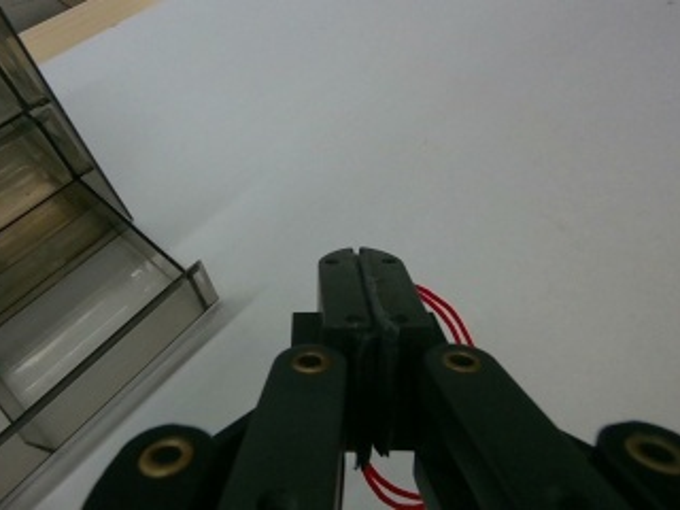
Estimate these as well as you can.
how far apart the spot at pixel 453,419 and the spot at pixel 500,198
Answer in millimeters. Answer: 176
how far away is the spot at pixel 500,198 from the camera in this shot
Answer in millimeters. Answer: 220
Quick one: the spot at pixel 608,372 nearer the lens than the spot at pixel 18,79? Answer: No.
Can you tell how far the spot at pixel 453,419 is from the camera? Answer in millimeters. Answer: 61
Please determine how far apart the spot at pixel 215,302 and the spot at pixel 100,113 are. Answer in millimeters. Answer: 154
